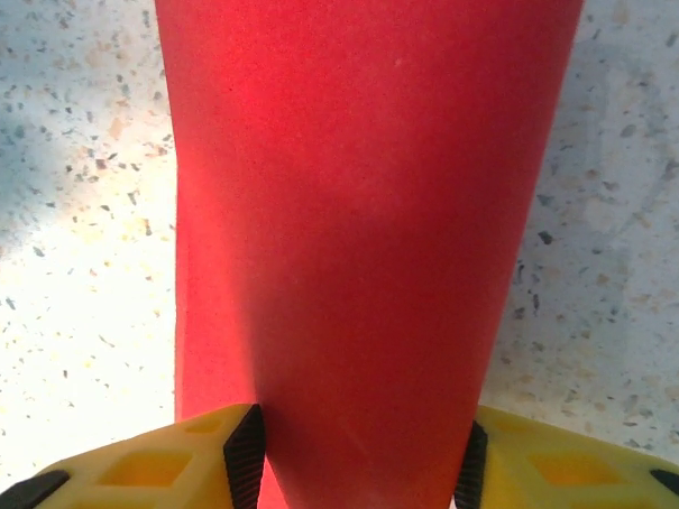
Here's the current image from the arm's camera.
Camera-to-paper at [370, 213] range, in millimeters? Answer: About 75 mm
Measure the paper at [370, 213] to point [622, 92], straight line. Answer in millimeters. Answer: About 48 mm
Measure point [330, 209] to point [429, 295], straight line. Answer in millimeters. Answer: About 23 mm
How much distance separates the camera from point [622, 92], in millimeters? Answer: About 74 mm
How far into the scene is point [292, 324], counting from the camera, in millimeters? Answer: About 88 mm
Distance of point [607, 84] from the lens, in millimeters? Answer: About 75 mm
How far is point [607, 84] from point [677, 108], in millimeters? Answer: About 12 mm
